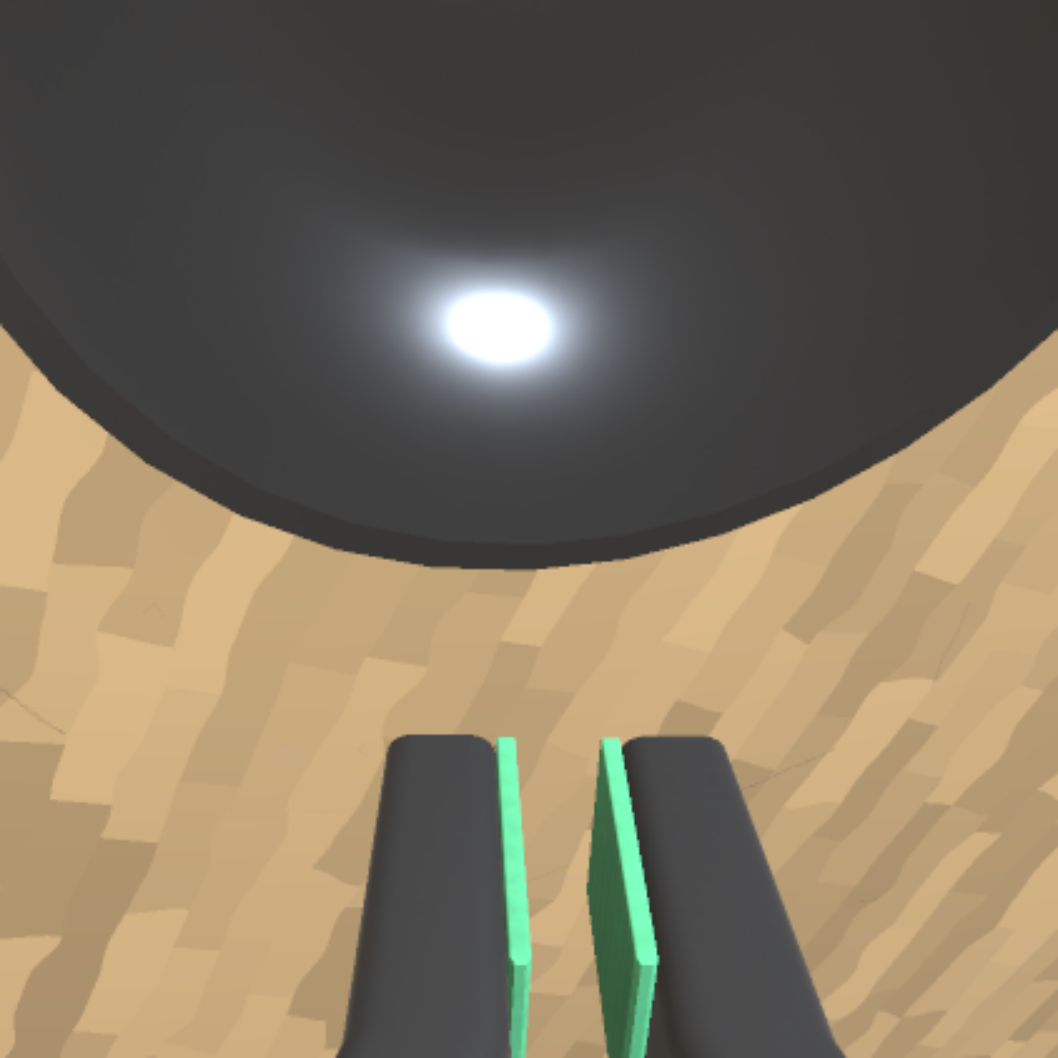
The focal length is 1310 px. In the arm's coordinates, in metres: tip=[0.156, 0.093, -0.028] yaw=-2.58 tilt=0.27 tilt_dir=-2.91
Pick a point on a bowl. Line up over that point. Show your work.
Bowl: pixel (535, 156)
Going straight down, the gripper lands at: (401, 448)
Offset right in the image ≈ 0.013 m
Offset up in the image ≈ 0.036 m
Image right, in the arm's axes = (cos(yaw), sin(yaw)) = (cos(-2.58), sin(-2.58)) = (-0.846, -0.533)
Image up, in the arm's axes = (-sin(yaw), cos(yaw)) = (0.533, -0.846)
Move = offset right · image right + offset up · image up = 0.013 · (-0.846, -0.533) + 0.036 · (0.533, -0.846) = (0.008, -0.037) m
Goal = tip + move = (0.156, 0.093) + (0.008, -0.037) = (0.164, 0.056) m
Length of the move = √(0.008² + (-0.037)²) = 0.038 m
Lined up to begin with (within 0.02 m)? 0.038 ≥ 0.02, so no
